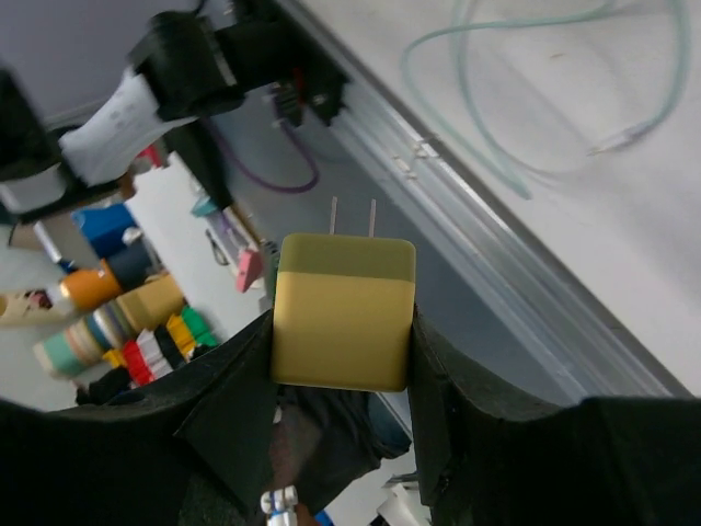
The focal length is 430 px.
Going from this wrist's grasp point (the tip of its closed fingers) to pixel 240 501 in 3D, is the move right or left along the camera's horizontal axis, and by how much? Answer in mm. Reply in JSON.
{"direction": "left", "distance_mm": 21}

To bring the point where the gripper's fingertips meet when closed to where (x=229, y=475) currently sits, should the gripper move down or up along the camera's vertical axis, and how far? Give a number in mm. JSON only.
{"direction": "down", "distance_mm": 25}

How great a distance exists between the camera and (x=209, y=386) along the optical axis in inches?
3.11

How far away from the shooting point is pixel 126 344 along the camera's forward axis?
2201mm

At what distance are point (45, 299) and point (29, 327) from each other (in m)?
0.176

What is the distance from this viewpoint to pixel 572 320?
1.085 ft

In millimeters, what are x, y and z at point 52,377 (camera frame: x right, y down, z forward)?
(-1585, 602, 2191)

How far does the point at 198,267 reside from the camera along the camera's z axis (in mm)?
2089

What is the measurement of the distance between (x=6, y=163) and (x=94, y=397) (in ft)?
6.803

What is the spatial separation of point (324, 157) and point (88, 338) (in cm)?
217.1

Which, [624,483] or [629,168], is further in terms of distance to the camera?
[629,168]

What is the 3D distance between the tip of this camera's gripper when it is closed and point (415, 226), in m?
0.304

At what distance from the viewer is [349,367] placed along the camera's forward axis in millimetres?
120

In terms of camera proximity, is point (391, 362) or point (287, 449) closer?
point (391, 362)

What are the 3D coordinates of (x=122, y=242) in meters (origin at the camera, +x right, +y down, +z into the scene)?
(-1.399, -0.107, 2.519)

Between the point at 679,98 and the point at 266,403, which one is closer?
the point at 266,403

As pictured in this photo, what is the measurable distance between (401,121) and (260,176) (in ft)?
1.462

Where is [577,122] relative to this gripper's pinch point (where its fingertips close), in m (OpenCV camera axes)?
(0.133, -0.099, 0.099)

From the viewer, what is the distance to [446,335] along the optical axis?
504 millimetres

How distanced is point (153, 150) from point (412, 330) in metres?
1.418

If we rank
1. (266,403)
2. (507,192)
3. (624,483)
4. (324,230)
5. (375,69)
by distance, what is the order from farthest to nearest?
1. (324,230)
2. (375,69)
3. (507,192)
4. (266,403)
5. (624,483)

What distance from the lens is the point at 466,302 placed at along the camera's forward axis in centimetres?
43.7

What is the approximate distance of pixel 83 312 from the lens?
2.383 m

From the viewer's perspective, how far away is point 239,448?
93 mm

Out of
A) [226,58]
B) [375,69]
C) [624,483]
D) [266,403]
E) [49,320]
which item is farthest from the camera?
[49,320]

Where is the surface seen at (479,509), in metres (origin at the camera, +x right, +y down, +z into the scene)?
(0.018, 0.036, 0.062)

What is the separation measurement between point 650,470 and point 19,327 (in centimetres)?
290.2
